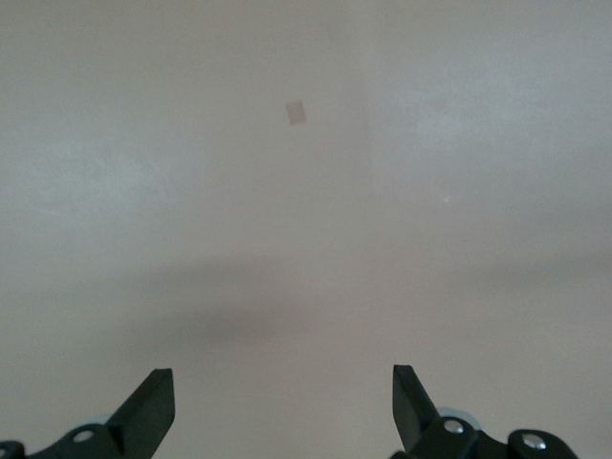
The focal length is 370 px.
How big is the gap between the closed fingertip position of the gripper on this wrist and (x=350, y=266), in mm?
387

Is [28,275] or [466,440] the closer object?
[466,440]

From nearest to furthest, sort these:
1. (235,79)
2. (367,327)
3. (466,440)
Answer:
(466,440)
(235,79)
(367,327)

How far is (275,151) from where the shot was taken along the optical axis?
20.77 inches

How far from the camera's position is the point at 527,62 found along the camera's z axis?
1.631ft

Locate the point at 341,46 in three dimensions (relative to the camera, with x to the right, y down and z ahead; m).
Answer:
(0.045, -0.257, 0.505)

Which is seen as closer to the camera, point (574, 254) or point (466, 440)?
point (466, 440)

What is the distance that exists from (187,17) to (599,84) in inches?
22.35

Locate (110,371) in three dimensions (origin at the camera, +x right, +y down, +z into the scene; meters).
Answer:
(-0.314, 0.218, 0.581)

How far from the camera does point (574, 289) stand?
0.534 meters

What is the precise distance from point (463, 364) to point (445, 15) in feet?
1.633

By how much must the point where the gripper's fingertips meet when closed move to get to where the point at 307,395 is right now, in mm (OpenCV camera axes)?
(8, 189, 409)

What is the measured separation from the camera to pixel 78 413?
0.593 metres

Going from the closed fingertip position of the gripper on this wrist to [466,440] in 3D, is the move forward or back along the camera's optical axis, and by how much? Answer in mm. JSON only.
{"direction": "back", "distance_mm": 67}

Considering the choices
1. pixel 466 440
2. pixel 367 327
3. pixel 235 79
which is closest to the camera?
pixel 466 440

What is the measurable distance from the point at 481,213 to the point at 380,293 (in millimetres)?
184

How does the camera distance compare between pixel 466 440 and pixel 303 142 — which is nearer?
pixel 466 440

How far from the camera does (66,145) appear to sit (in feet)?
1.765

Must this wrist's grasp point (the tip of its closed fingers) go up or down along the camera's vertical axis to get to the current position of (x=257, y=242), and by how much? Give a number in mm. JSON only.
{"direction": "up", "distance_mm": 49}

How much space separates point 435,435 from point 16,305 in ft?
2.240

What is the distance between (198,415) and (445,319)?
16.23 inches

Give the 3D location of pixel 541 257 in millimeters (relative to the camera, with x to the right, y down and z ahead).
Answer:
(336, 35, 530)

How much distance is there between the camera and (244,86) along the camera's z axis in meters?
0.518

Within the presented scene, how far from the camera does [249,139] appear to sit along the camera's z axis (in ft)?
1.728

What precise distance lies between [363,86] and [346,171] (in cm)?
11.9

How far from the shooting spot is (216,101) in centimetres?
52.2

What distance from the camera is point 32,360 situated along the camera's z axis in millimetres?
584
